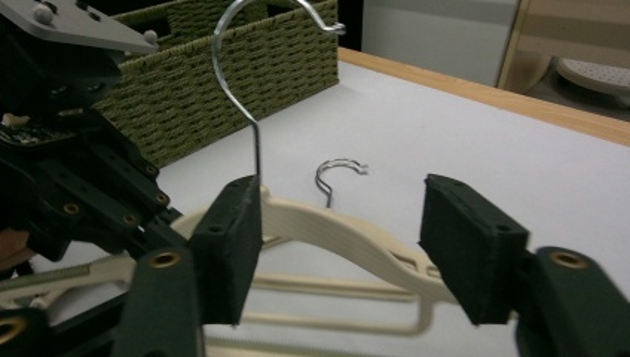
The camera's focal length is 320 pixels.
larger camera distance the spot at <517, 274> or the green woven basket near <182, 98>: green woven basket near <182, 98>
the green woven basket near <182, 98>–the spot at <517, 274> distance (centimetres): 35.8
the spot at <182, 153> rearward offset from the spot at <501, 305> (centimetres): 30.2
viewer distance to the spot at <300, 29> (centimetres): 41.6
the spot at <15, 106> or the spot at <293, 252> farther away: spot at <293, 252>
the spot at <593, 240> observed depth (centimetres): 24.5
est. distance the spot at <501, 305> to the spot at <15, 106> (centimetres): 19.6
3D dist the spot at <593, 240> to the spot at <182, 153> (centimetres): 40.2
